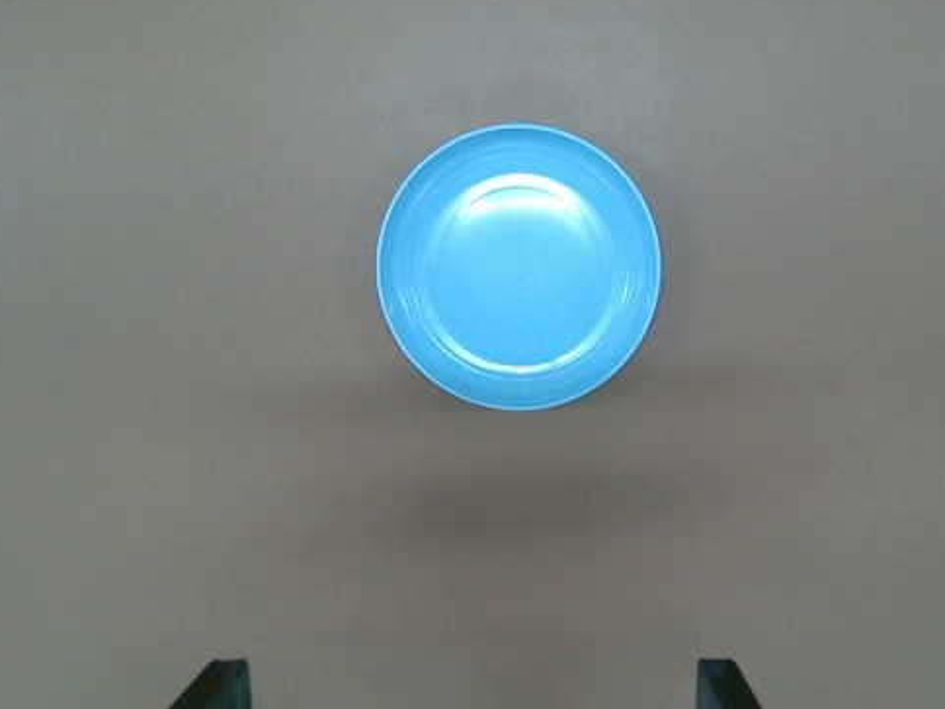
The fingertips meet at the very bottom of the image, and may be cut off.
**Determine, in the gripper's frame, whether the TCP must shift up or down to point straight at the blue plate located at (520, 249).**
Up.

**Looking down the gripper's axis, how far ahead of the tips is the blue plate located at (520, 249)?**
38.3cm.

